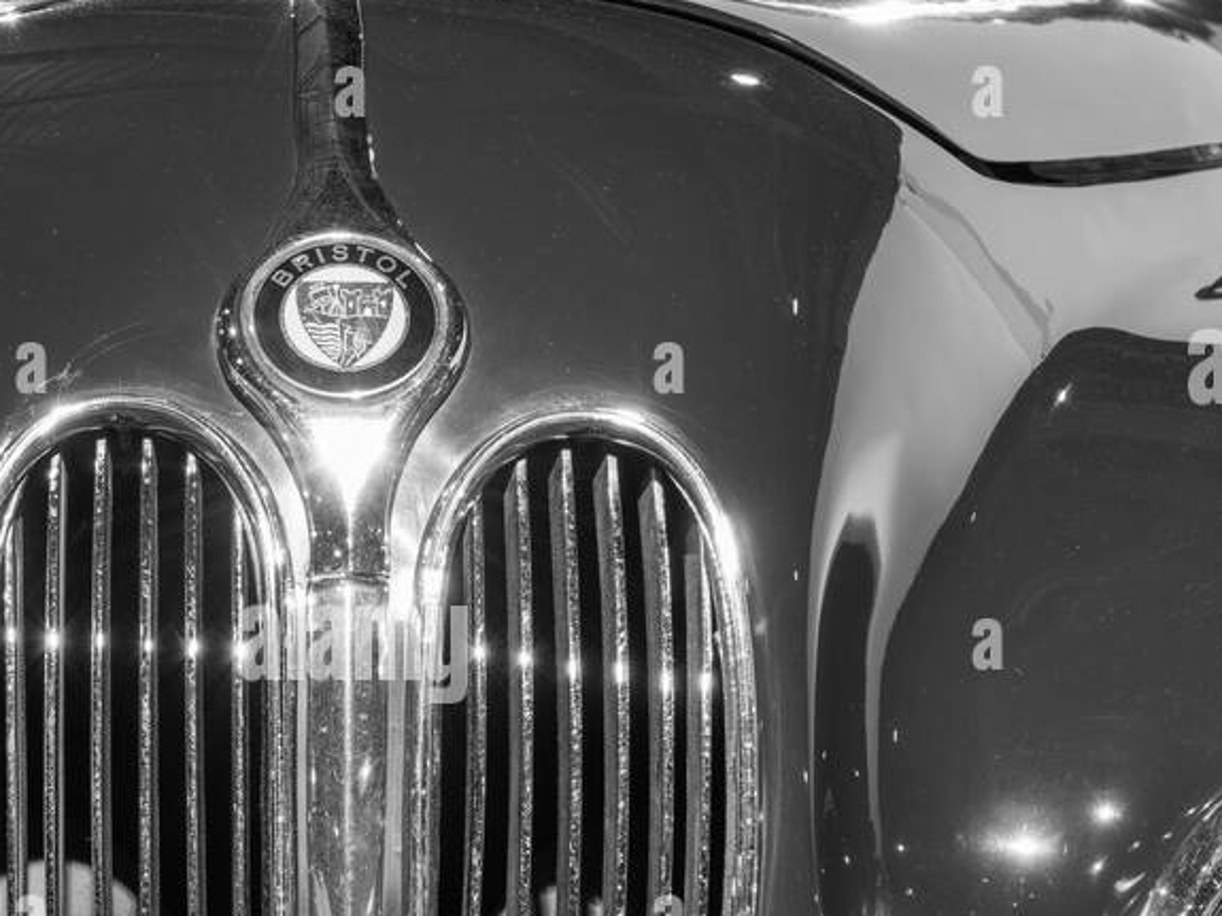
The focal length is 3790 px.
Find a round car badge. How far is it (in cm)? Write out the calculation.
Location: (345, 317)
Opposite edges: (239, 319), (447, 317)
Size in pixels = √((447 − 239)² + (319 − 317)²) = 208 px
True size ≈ 8.3 cm
Distance from the camera = focal length × true size ÷ size in pixels = 3790 × 8.3 ÷ 208 = 151.2 cm
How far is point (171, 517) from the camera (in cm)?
149.1
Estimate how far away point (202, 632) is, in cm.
147.8
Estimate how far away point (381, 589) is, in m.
1.464
